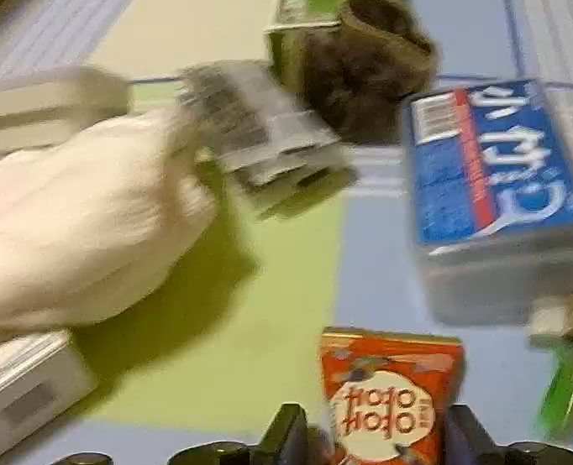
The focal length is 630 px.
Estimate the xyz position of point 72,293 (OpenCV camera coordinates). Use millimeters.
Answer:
(-60, 16, 169)

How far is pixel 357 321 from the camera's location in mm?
196

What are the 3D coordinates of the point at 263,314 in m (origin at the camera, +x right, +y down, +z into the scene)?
(-0.008, 0.026, 0.202)

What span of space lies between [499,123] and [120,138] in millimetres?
121

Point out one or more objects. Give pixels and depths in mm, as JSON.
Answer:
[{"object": "case", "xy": [494, 201], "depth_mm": 174}, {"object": "cloth", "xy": [65, 235], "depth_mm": 169}, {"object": "red packet", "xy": [393, 437], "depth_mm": 135}]

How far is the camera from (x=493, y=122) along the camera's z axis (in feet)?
0.651

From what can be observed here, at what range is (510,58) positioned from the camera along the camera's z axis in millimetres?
283

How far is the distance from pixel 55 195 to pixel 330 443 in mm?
106

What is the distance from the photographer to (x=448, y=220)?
17.4cm

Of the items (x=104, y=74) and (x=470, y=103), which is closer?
(x=470, y=103)

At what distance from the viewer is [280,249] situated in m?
0.220

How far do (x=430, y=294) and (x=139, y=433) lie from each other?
97 mm

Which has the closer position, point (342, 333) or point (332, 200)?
point (342, 333)

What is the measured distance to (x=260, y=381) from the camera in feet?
0.608

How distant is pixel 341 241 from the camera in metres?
0.219

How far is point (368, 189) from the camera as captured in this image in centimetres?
23.5

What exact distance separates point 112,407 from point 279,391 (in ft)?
0.174

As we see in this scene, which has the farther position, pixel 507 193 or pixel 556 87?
pixel 556 87
